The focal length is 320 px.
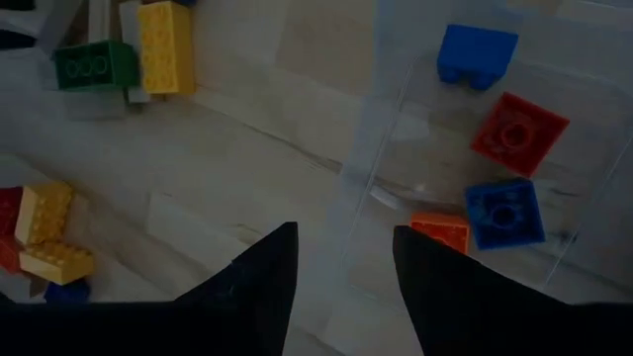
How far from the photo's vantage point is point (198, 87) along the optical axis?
25.3 centimetres

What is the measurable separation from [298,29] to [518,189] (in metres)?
0.167

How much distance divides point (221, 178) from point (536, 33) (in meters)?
0.229

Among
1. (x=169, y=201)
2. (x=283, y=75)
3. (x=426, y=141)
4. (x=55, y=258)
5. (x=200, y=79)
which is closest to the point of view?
(x=426, y=141)

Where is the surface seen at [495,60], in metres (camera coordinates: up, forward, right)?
(0.055, 0.148, 0.082)

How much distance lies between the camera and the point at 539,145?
6.17 inches

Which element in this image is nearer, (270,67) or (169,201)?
(270,67)

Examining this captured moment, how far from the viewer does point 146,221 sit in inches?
11.75

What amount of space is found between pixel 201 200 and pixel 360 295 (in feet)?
0.495

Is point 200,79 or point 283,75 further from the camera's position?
point 200,79

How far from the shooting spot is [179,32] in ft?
0.763

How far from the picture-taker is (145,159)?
28.6 centimetres

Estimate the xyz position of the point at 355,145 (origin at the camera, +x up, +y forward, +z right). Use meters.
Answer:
(0.023, 0.216, 0.025)

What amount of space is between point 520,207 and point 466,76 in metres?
0.074

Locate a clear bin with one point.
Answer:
(465, 129)

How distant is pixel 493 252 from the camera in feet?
0.645

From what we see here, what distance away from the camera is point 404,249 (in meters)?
0.096

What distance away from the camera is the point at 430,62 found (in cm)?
19.1
